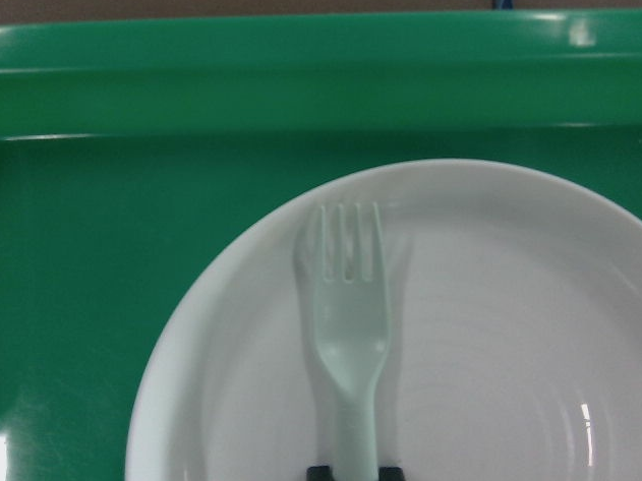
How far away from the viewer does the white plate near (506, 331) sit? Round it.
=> It's 15 centimetres away.
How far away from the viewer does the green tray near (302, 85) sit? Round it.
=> It's 14 centimetres away.
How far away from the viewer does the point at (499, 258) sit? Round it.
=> It's 15 centimetres away.
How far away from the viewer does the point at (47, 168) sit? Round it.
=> It's 16 centimetres away.
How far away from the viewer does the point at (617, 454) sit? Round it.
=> It's 14 centimetres away.
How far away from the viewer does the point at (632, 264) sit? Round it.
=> It's 14 centimetres away.
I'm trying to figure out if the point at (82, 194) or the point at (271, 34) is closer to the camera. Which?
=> The nearer one is the point at (271, 34).
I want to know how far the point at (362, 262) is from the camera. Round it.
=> Somewhere near 14 centimetres.
